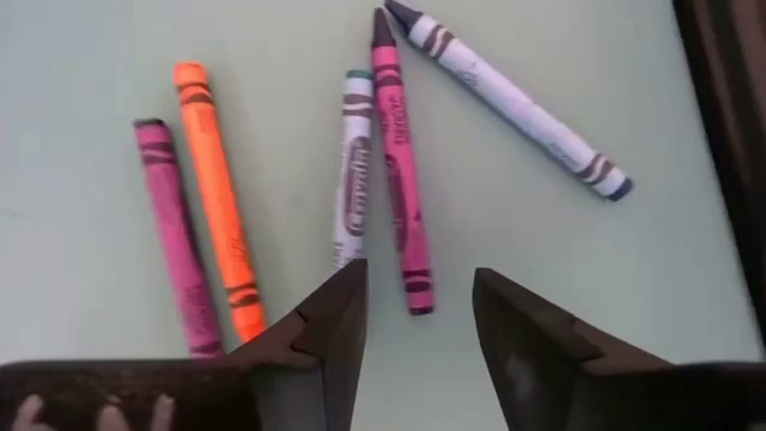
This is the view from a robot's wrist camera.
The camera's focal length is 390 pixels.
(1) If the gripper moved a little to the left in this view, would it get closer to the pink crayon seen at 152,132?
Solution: Yes
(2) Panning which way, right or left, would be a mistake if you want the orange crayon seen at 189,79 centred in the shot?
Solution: Right
